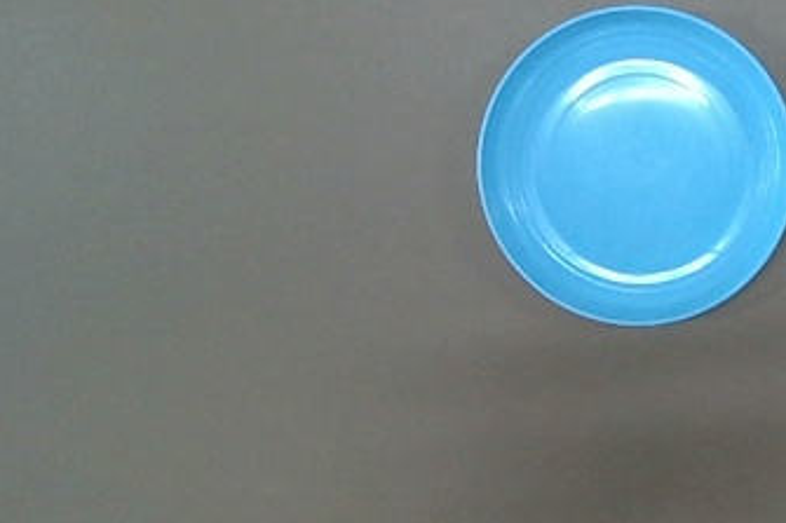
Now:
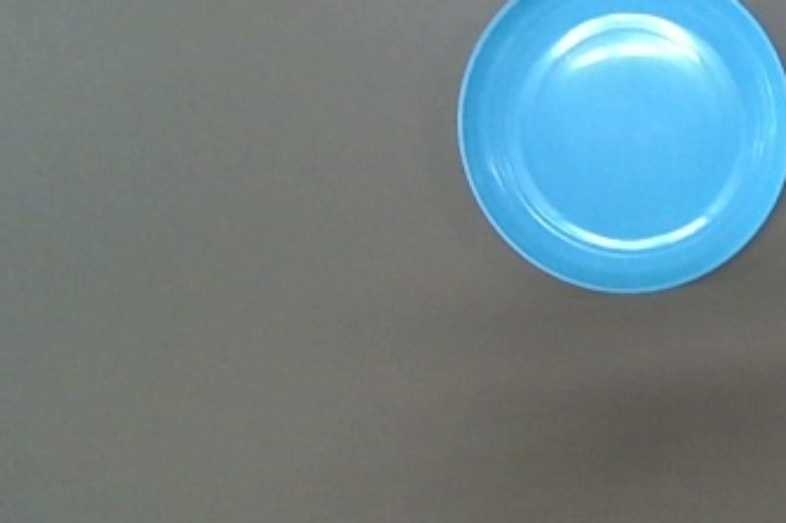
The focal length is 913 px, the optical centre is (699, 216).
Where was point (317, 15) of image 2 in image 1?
[345, 57]
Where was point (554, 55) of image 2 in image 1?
[570, 97]
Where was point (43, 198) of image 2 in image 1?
[76, 229]
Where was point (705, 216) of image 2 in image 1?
[711, 253]
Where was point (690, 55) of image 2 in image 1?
[700, 99]
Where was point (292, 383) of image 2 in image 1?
[309, 411]
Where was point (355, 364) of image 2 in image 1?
[371, 393]
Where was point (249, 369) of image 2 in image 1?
[268, 397]
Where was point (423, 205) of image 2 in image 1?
[441, 239]
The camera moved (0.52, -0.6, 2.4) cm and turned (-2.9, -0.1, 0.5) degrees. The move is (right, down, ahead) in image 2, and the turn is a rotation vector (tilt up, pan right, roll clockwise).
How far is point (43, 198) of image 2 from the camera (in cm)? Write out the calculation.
Same point in image 1: (76, 229)
Lens distortion: too large to triangulate
Depth by eye ≈ 57.0 cm
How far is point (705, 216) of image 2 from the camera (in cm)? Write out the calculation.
Same point in image 1: (711, 253)
Lens distortion: small
With the camera's turn undone = (711, 253) rotated by (2.9, 0.1, -0.5) degrees = (713, 207)
Parallax in y = 207 − 216 = -9 px, too small to triangulate
Depth by eye ≈ 56.0 cm
